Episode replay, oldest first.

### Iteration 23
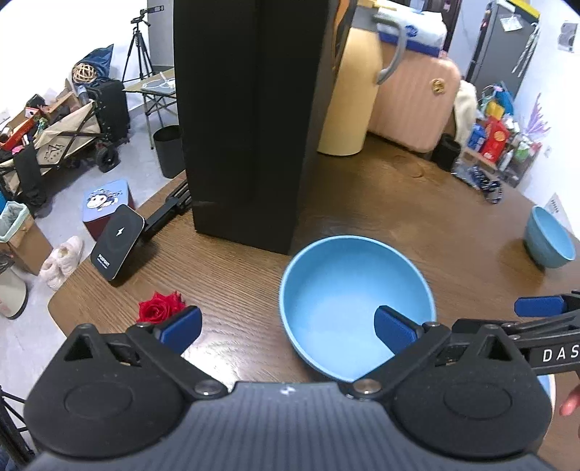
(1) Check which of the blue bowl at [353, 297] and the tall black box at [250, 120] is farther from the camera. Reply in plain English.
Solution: The blue bowl is the farther one.
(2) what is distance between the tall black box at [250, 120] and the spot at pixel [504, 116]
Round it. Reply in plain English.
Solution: 2.40 m
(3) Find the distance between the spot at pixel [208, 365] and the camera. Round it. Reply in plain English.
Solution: That's 0.25 m.

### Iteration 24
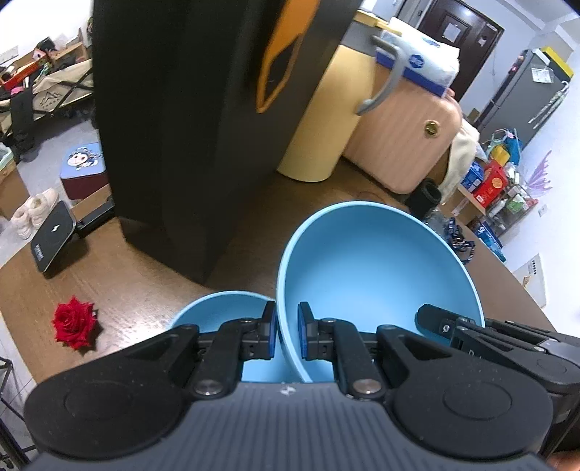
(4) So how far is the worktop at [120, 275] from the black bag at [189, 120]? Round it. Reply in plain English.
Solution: Looks like 0.24 m.
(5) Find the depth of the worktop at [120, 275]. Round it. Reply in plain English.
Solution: Its depth is about 0.30 m.
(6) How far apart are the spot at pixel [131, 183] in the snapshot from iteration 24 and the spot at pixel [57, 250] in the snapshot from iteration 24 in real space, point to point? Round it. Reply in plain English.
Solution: Estimated: 0.16 m.
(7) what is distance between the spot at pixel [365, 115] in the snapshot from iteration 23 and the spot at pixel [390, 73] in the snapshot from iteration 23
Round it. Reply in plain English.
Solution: 0.10 m or so.
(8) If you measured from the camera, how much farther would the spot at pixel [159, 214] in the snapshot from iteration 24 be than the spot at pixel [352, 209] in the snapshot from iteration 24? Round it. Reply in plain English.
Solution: 0.06 m, approximately.
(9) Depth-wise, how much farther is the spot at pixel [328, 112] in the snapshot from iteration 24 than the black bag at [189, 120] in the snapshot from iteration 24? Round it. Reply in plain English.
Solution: That's about 0.23 m.
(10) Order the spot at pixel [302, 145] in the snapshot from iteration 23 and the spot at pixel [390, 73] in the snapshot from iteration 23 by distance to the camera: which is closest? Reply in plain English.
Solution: The spot at pixel [302, 145] in the snapshot from iteration 23 is nearer.
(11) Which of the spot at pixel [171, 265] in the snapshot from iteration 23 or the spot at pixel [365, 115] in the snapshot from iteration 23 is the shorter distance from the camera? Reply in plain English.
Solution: The spot at pixel [171, 265] in the snapshot from iteration 23 is closest.
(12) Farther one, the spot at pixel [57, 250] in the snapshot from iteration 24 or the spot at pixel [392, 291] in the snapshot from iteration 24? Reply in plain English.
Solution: The spot at pixel [57, 250] in the snapshot from iteration 24 is the farther one.
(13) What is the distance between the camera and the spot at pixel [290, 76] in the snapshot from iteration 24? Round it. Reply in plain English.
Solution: The spot at pixel [290, 76] in the snapshot from iteration 24 sits about 0.20 m away.
